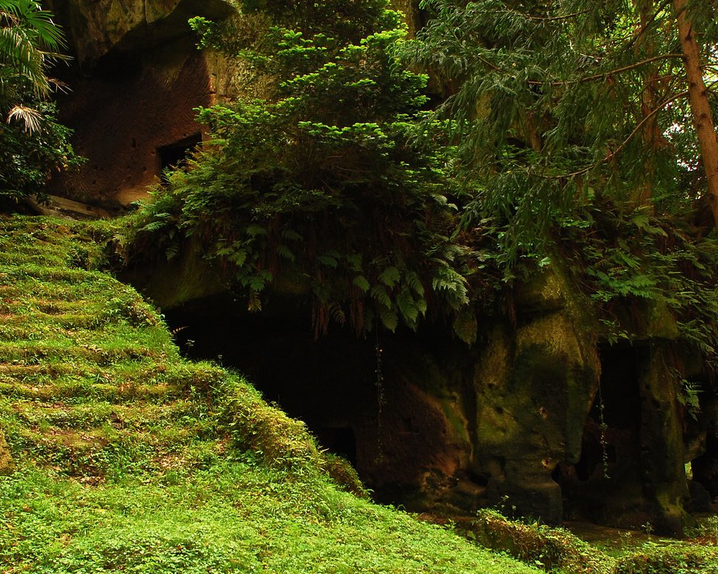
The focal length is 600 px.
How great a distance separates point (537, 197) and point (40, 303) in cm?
689

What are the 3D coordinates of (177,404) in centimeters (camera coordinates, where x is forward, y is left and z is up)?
(715, 219, -142)

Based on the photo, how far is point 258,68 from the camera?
9.54m

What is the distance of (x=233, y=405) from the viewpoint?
717 cm

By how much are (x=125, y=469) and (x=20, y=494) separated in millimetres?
1096

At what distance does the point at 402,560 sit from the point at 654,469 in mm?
8514

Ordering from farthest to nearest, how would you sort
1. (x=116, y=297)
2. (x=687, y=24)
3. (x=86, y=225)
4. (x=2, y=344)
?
(x=86, y=225)
(x=116, y=297)
(x=2, y=344)
(x=687, y=24)

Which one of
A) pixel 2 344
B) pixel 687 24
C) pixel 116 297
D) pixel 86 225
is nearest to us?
pixel 687 24

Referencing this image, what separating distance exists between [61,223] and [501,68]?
8812 mm

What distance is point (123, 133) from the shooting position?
14659 mm

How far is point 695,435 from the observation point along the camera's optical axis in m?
14.0

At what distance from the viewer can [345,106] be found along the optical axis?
8895 millimetres

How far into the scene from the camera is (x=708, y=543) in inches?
398

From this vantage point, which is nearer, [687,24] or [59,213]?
[687,24]

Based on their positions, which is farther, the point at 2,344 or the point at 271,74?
the point at 271,74

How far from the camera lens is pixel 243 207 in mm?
9439

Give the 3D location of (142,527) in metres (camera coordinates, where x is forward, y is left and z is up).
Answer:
(4.54, 1.68, -1.86)

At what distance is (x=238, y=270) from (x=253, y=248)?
0.48 meters

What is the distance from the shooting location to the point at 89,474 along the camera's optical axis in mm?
5659

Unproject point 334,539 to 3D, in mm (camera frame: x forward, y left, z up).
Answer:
(5341, 226, -2278)

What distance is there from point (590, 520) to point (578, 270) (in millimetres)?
5475

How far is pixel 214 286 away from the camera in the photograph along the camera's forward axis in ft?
30.9

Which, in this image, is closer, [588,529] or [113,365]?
[113,365]
